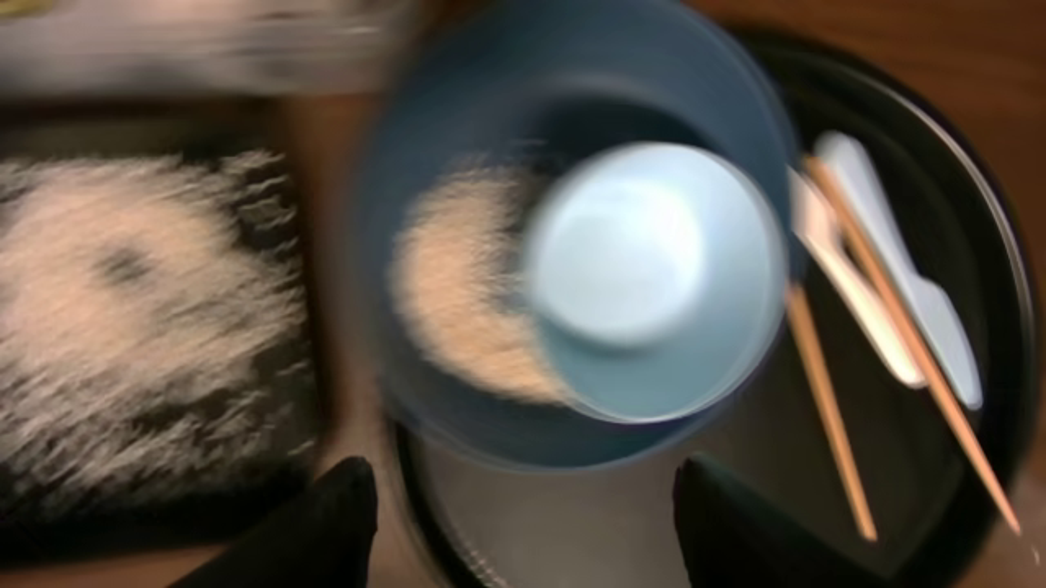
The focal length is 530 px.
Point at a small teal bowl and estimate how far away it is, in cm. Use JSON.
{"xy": [656, 245], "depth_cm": 26.5}
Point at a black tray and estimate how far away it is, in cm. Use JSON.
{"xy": [510, 523], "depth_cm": 28.8}
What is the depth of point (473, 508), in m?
0.285
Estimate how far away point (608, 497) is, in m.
0.294
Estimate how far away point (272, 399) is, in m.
0.272
